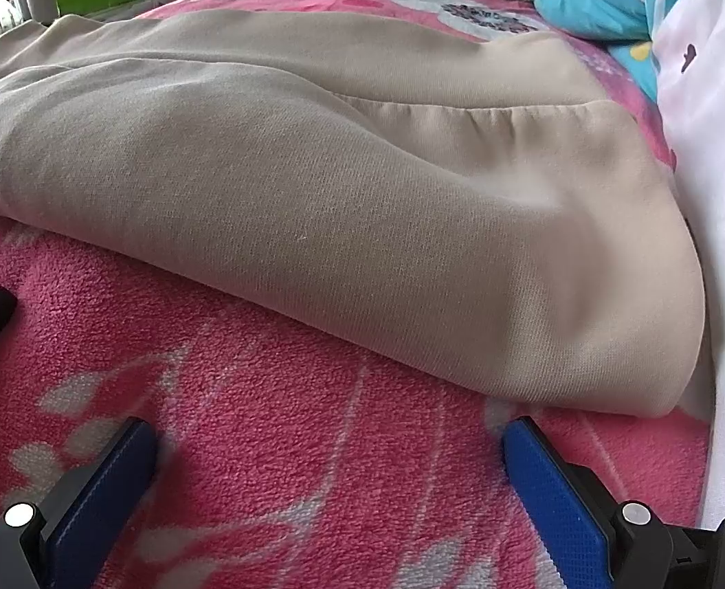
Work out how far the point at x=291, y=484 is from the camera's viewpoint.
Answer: ~3.6 in.
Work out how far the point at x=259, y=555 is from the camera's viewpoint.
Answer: ~3.2 in.
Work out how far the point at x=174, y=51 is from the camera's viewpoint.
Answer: ~8.2 in.
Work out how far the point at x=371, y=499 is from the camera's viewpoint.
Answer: ~3.6 in.
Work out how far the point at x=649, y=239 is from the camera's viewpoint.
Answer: ~4.7 in.
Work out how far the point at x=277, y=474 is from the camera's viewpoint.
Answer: ~3.7 in.
